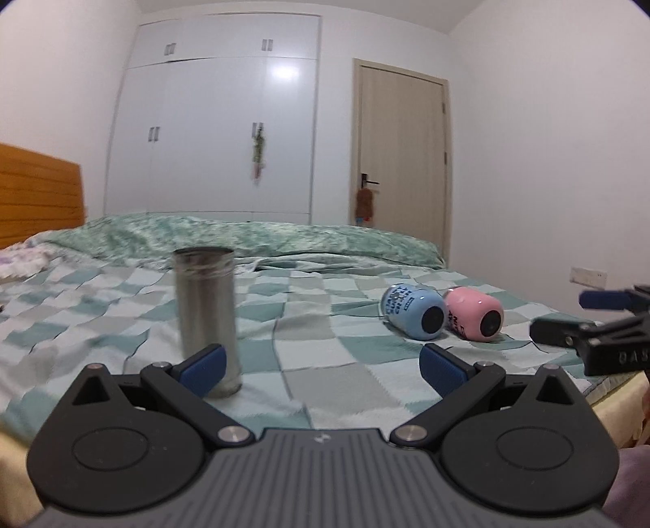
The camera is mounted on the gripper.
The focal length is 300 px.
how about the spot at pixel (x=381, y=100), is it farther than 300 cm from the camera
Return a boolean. false
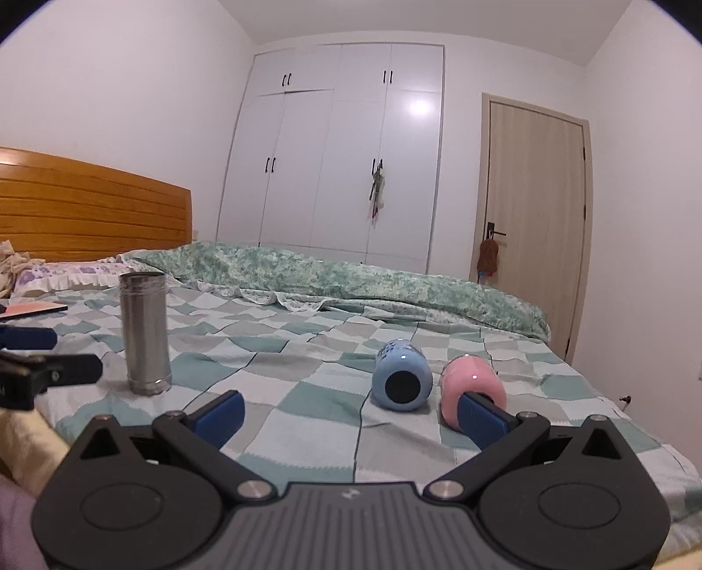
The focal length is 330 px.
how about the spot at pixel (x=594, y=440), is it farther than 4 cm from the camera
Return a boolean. true
